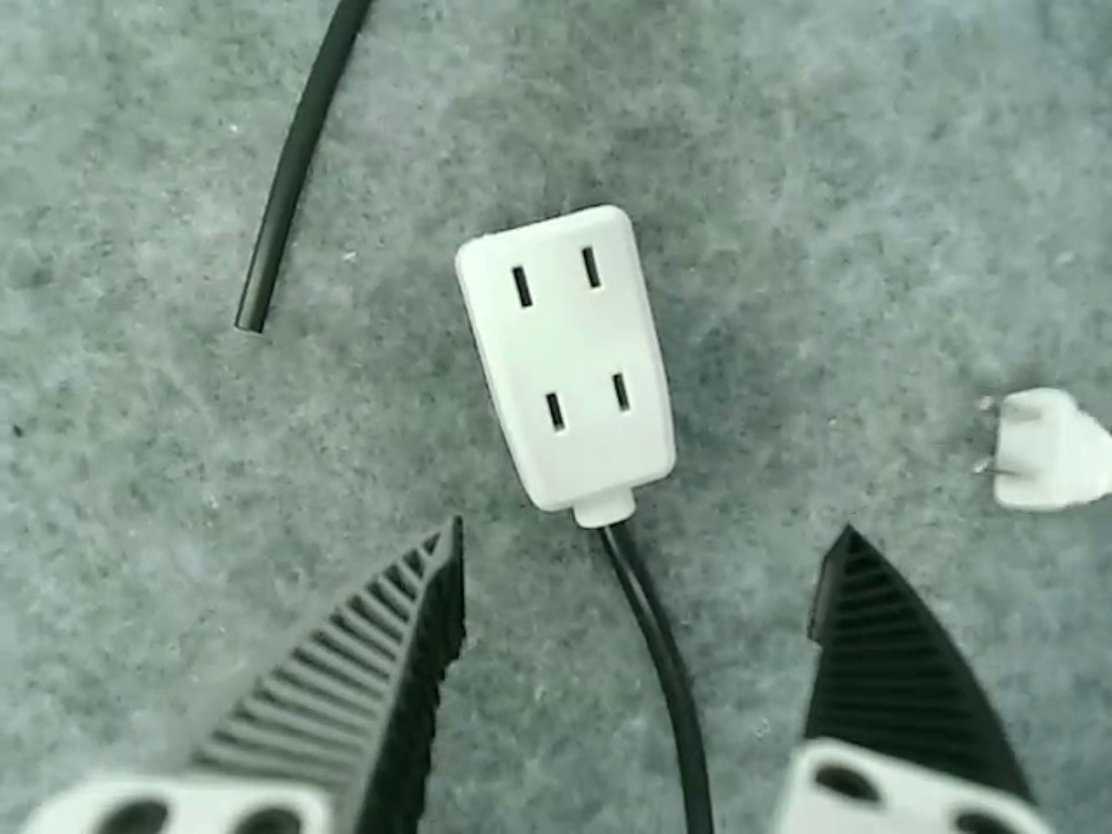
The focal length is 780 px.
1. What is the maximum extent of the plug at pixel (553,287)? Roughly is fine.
It measures roughly 6 cm.
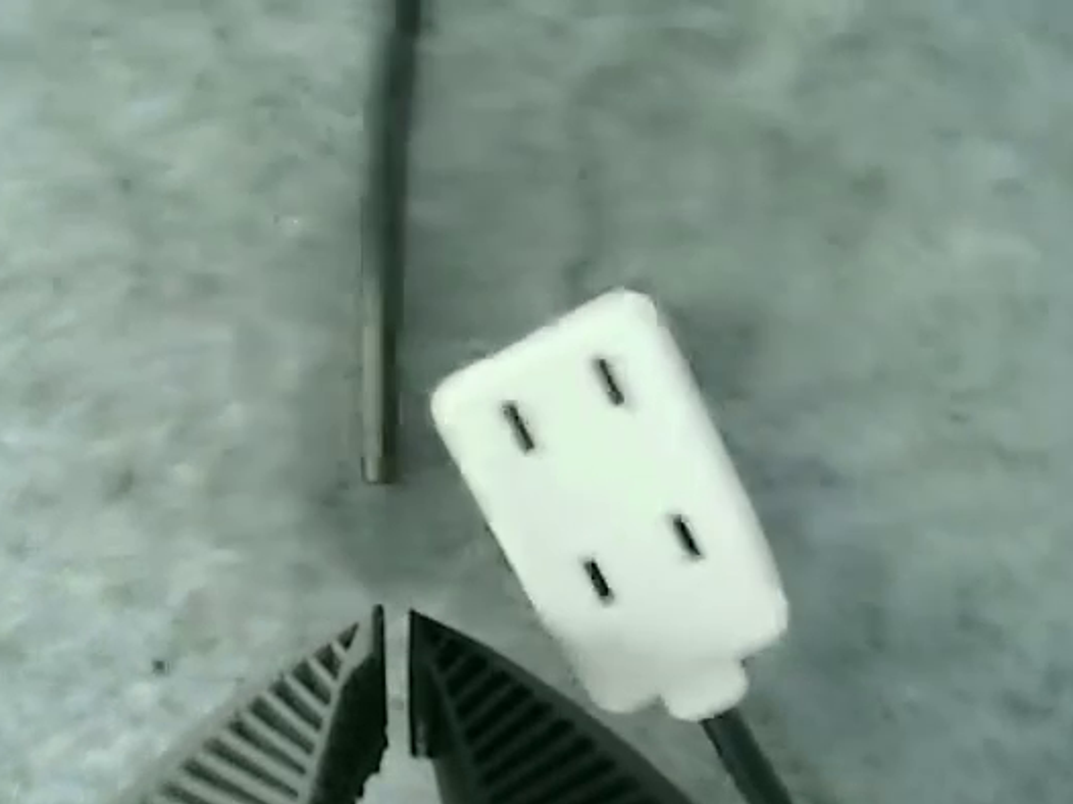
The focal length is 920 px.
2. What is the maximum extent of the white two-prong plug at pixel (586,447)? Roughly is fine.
It measures roughly 6 cm.
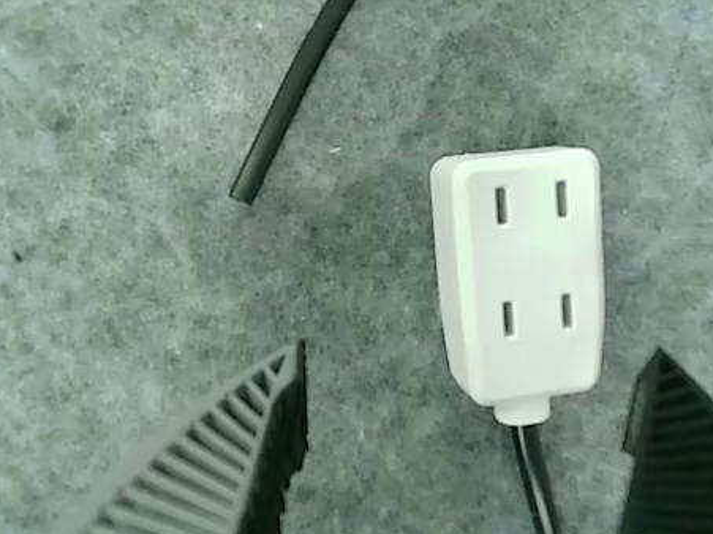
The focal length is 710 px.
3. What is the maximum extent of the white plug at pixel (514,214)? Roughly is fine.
It measures roughly 6 cm.
